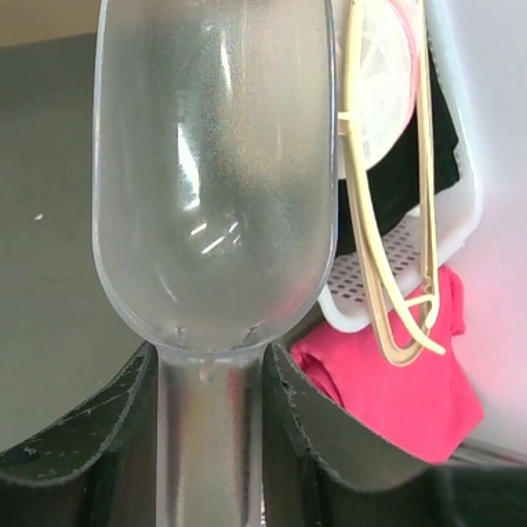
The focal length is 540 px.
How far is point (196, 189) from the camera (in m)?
0.127
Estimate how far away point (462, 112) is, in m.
0.539
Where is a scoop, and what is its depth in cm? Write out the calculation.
Position in the image: (214, 111)
Endpoints: (100, 273), (326, 273)
Apparent size = 326 - 100 = 226 px
True size ~ 5.3 cm
Depth = focal length * true size / apparent size = 540 * 5.3 / 226 = 12.7 cm
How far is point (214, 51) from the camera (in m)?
0.126
